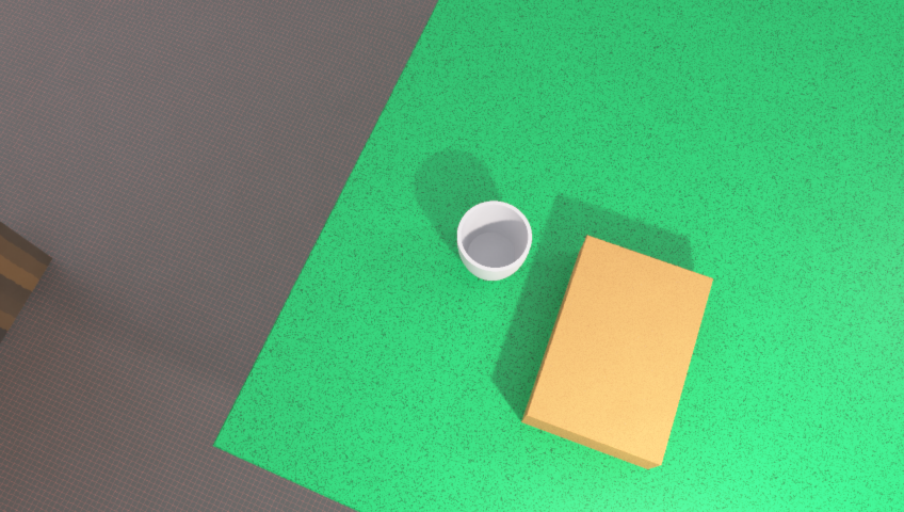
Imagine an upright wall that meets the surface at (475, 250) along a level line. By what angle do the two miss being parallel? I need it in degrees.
90
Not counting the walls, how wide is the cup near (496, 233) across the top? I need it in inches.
3.2
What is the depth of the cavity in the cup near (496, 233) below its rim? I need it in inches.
2.8
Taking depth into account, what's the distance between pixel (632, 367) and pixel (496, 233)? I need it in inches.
9.7
